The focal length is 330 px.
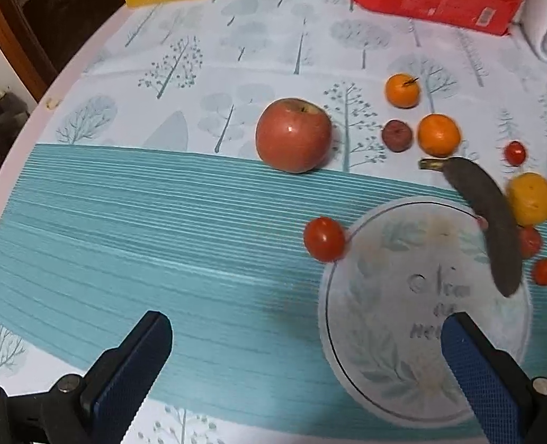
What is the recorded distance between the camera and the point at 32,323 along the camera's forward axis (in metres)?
0.251

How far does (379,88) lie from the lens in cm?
34.4

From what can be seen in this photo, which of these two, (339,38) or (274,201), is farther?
(339,38)

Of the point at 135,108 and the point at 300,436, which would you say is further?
the point at 135,108

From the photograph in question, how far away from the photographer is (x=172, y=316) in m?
0.251

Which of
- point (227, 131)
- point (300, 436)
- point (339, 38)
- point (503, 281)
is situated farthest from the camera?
point (339, 38)

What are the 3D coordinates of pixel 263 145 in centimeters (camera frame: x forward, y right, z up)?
(27.1, -0.9, 6.4)

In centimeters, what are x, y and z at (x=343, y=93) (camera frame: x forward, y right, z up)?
(34.1, 7.7, 14.5)

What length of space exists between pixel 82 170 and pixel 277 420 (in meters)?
0.320

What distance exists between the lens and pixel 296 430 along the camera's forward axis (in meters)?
0.208

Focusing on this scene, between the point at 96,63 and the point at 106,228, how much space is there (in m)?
0.302

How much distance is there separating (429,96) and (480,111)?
0.230ft

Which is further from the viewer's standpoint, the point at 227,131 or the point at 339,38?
the point at 339,38

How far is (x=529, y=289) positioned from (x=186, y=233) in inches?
12.81

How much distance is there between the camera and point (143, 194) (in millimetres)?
301

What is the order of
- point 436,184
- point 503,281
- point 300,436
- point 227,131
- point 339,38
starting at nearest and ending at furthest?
point 300,436 < point 503,281 < point 436,184 < point 227,131 < point 339,38

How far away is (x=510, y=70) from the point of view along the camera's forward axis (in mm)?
364

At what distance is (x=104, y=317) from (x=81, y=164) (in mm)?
181

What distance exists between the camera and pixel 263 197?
11.47 inches

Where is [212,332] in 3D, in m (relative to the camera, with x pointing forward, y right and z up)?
(0.244, -0.049, -0.087)

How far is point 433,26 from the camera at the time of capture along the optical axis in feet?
1.338

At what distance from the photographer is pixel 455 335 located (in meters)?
0.093

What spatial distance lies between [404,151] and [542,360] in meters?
0.252
